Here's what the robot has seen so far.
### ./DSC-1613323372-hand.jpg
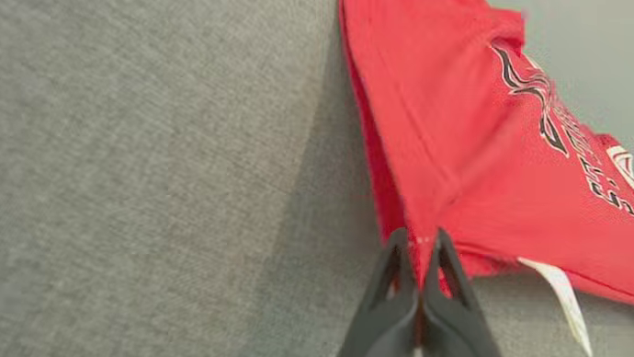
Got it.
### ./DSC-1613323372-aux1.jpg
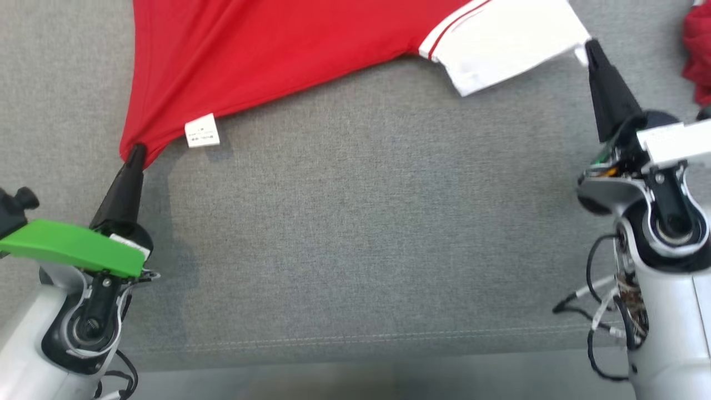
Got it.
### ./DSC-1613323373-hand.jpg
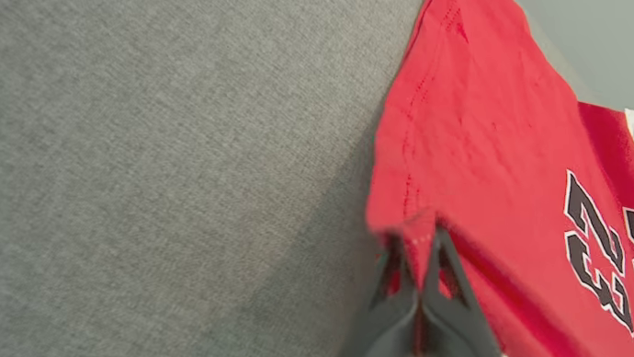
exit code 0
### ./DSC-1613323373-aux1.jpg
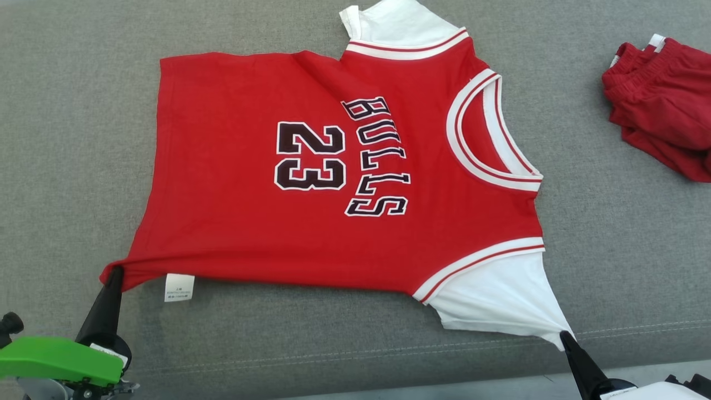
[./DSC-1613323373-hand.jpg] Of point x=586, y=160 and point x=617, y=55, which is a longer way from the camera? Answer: point x=617, y=55
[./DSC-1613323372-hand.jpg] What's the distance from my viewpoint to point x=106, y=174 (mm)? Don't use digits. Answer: one hundred thirteen millimetres
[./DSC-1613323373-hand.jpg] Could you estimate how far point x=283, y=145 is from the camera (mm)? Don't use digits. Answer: one hundred sixty-eight millimetres
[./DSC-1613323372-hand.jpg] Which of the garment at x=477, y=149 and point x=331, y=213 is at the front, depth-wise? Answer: point x=331, y=213
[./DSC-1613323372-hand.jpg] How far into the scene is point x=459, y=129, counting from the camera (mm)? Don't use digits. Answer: two hundred four millimetres
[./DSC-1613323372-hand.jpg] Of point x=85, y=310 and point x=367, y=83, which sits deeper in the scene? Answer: point x=367, y=83
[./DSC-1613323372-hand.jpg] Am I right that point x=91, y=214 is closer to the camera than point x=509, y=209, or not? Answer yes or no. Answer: yes
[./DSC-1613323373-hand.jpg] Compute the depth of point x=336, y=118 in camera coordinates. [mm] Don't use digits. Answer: one hundred eighty-four millimetres
